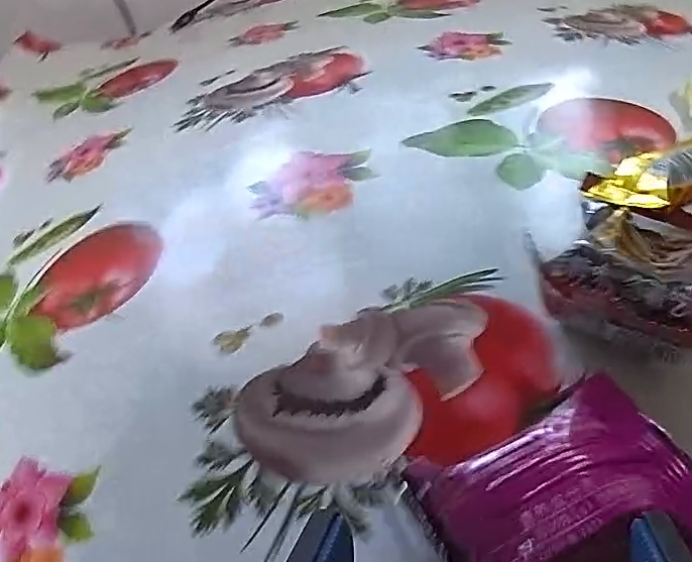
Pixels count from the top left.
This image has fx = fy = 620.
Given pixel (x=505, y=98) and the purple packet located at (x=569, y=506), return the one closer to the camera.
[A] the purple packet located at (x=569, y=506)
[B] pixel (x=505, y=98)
[A]
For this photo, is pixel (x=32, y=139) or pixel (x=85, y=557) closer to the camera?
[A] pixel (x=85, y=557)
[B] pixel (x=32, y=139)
[A]
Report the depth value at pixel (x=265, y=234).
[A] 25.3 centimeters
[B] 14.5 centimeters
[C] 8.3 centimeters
[A]
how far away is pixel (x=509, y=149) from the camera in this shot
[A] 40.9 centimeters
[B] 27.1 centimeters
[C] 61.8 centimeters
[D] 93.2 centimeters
[B]
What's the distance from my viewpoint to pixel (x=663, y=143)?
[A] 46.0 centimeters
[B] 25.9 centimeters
[B]
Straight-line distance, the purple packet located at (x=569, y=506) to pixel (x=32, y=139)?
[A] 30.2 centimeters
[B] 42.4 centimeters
[B]
